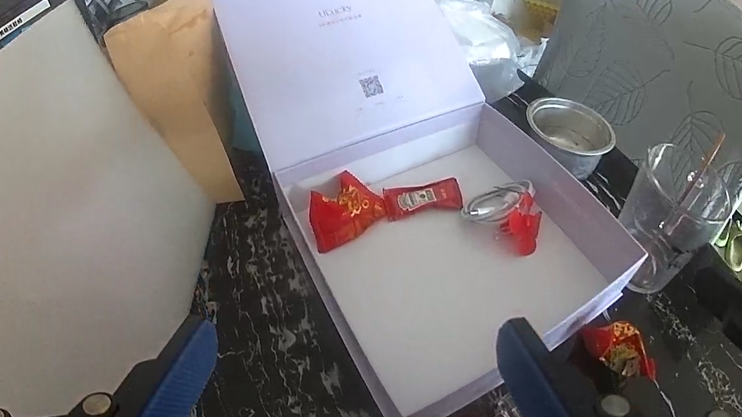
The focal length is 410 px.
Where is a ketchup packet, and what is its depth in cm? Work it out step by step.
Pixel: (444, 195)
Edge pixels: (386, 205), (460, 193)
Span in pixels = sqrt((460 - 386)**2 + (205 - 193)**2) = 75 px
Physical span ~ 7.1 cm
Distance = focal length * physical span / span in pixels = 410 * 7.1 / 75 = 38.8 cm
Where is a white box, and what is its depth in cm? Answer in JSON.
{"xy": [322, 5], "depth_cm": 37.2}
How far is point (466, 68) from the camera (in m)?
0.39
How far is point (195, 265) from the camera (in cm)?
33.7
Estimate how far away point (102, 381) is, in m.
0.20
